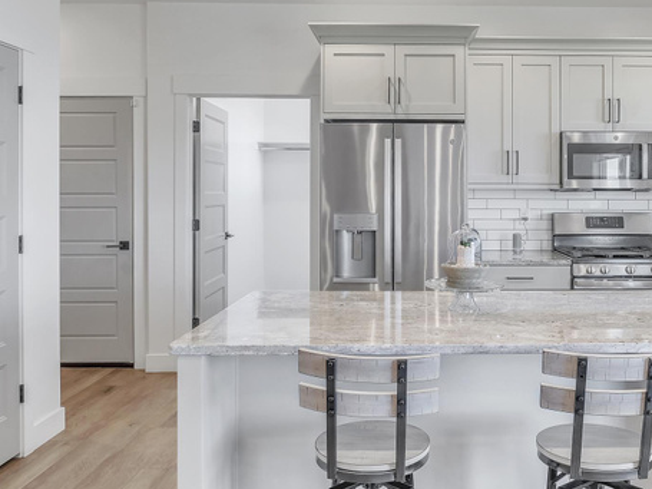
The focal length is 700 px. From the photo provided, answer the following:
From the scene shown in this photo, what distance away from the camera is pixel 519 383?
2450 mm

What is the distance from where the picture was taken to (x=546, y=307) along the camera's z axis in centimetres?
259

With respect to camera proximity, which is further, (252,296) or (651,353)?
(252,296)

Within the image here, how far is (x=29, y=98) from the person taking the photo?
3792mm

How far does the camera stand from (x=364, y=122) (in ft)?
14.9

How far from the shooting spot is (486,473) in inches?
98.3

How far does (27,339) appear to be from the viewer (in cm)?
389

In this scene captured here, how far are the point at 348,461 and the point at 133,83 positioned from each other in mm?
4056

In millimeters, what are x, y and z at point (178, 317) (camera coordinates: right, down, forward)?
(-1041, 512, 5436)

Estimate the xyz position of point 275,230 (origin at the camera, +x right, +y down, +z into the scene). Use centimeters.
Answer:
(-48, -17, 738)

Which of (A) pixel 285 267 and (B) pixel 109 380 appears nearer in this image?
(B) pixel 109 380

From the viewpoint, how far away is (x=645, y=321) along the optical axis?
2.28m

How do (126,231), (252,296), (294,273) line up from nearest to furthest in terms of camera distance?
1. (252,296)
2. (126,231)
3. (294,273)

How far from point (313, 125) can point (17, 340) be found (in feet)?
7.92

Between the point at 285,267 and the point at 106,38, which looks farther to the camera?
the point at 285,267

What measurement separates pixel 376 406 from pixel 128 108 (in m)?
4.08

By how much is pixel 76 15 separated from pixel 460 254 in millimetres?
4130

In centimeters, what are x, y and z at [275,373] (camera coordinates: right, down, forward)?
(-16, 44, 255)

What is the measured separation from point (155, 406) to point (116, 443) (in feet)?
2.04

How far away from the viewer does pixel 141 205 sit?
5432 mm

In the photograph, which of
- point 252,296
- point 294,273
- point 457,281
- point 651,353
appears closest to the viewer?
point 651,353

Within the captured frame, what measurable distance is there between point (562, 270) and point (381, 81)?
1749 mm

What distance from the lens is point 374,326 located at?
235cm
